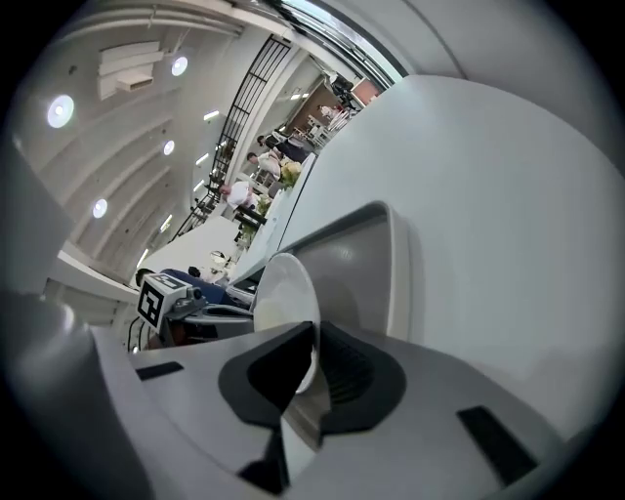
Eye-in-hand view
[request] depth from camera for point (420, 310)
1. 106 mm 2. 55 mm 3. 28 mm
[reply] 1
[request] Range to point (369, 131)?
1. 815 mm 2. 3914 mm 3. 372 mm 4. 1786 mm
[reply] 3
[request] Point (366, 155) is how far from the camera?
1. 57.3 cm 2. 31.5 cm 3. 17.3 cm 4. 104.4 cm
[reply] 2
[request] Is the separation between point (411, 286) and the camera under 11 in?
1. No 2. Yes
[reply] 2
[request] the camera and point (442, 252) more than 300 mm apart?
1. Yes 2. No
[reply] 2
